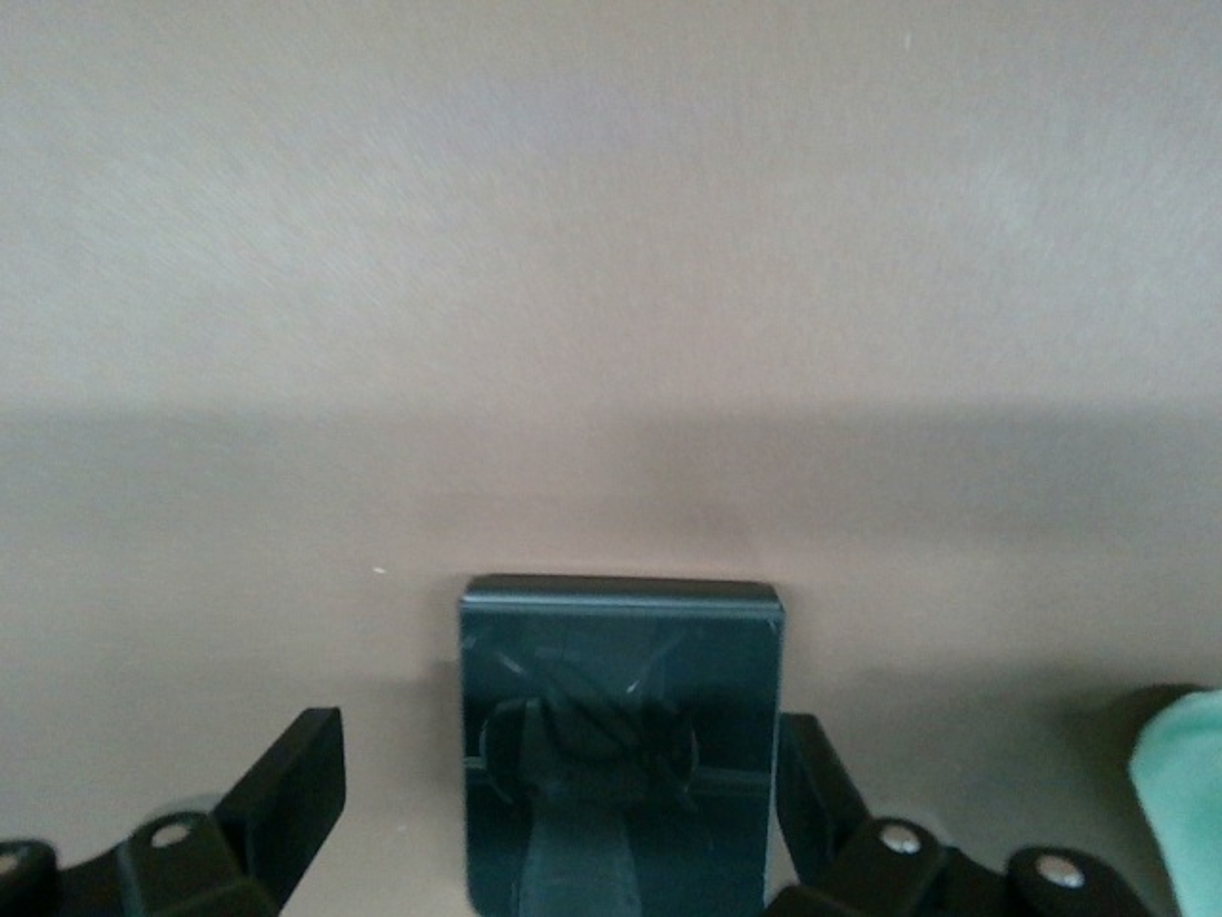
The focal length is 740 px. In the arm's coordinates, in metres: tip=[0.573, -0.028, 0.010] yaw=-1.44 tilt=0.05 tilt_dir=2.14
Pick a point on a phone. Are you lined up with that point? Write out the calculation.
Phone: at (621, 734)
Where the gripper would land: (567, 729)
Offset right in the image ≈ 0.012 m
Offset up in the image ≈ -0.002 m
Image right, in the arm's axes = (cos(yaw), sin(yaw)) = (cos(-1.44), sin(-1.44)) = (0.130, -0.991)
Image up, in the arm's axes = (-sin(yaw), cos(yaw)) = (0.991, 0.130)
Move = offset right · image right + offset up · image up = 0.012 · (0.130, -0.991) + (-0.002) · (0.991, 0.130) = (0.000, -0.012) m
New position = tip + move = (0.573, -0.028) + (0.000, -0.012) = (0.573, -0.040) m
Length of the move = √(0.000² + (-0.012)²) = 0.012 m
Lined up (within 0.02 m)? 0.012 < 0.02, so yes
